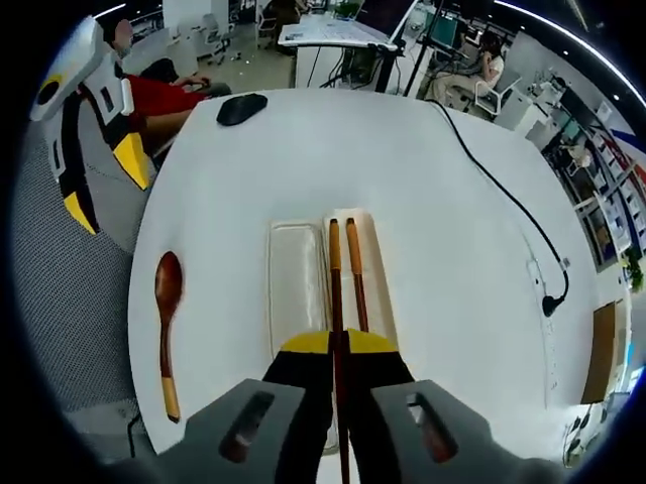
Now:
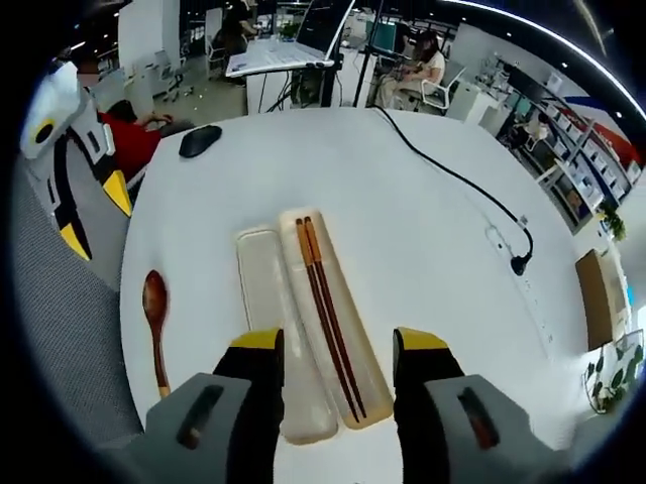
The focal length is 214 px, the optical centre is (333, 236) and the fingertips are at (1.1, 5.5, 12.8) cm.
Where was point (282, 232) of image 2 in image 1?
[324, 231]
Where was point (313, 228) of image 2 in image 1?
[356, 232]
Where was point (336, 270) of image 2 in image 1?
[379, 286]
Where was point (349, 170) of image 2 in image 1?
[404, 169]
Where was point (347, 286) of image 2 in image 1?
[391, 307]
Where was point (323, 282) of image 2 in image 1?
[360, 297]
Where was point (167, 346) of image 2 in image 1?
[175, 335]
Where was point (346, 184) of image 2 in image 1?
[400, 184]
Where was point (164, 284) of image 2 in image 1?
[180, 269]
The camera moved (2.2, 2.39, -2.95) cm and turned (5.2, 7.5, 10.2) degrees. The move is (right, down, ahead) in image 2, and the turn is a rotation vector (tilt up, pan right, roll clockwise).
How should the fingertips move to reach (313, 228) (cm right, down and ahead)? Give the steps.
Match in image 1: (356, 232)
Lens distortion: small
With the camera's turn undone = (356, 232) rotated by (-5.2, -7.5, -10.2) degrees = (329, 250)
Disparity in y = 250 - 228 = 22 px
Pixels from centre = 250 - 236 = 14 px
Depth = (focal length · move down - pixels from centre · move ahead) / disparity = (214 · 2.39 - 14 · (-2.95)) / 22 = (511.46 - (-41.3)) / 22 = 552.76 / 22 = 25.1 cm
Right of the camera = (x - centre x) · depth / focal length = (313 - 333) · 25.1 / 214 = -2.3 cm
Down from the camera = (y - centre y) · depth / focal length = (228 - 236) · 25.1 / 214 = -0.9 cm
Offset = (right, down, depth) - fingertips = (-2.3, -0.9, 25.1) - (1.1, 5.5, 12.8) = (-3.4, -6.4, 12.3) cm
Between the fingers? no
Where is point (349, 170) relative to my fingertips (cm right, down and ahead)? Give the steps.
Match in image 1: (404, 169)
Lens distortion: too large to triangulate
Estimated depth ≈ 34.0 cm
Right of the camera ≈ 2.7 cm
Down from the camera ≈ -10.8 cm
Offset = (right, down, depth) - fingertips = (2.7, -10.8, 34.0) - (1.1, 5.5, 12.8) = (1.6, -16.3, 21.2) cm
Between the fingers? no
